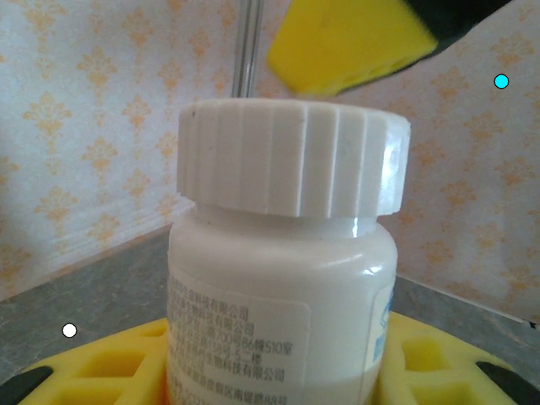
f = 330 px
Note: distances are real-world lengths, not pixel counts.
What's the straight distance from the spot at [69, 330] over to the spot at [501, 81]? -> 28.6 inches
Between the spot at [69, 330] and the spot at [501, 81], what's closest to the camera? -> The spot at [69, 330]
